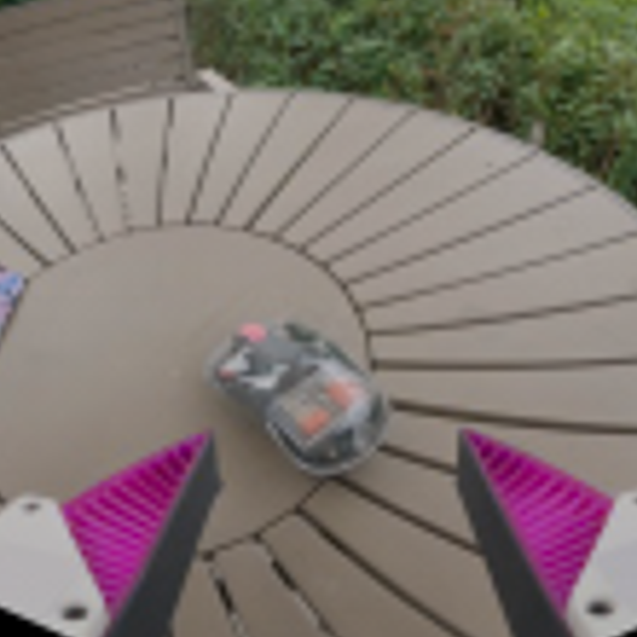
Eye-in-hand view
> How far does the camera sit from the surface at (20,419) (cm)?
24.7
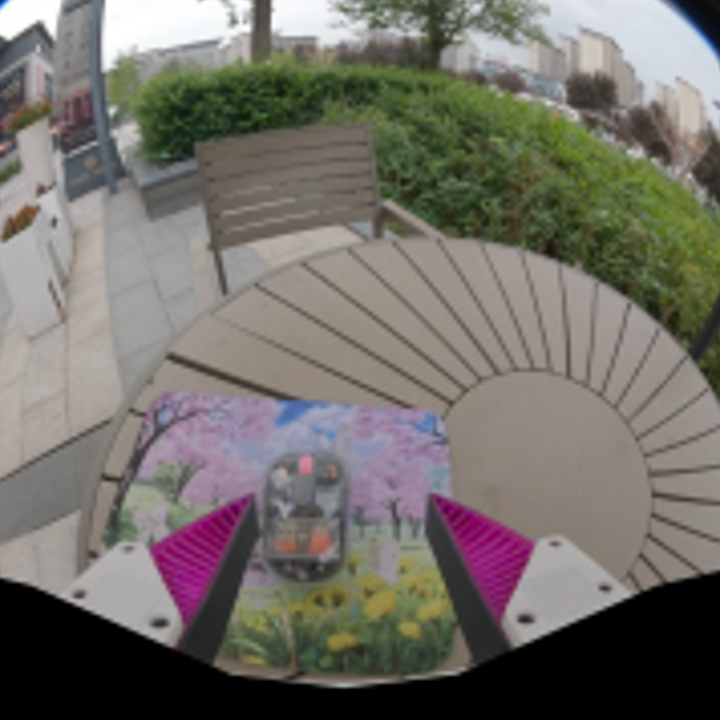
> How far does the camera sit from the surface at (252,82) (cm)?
233.8
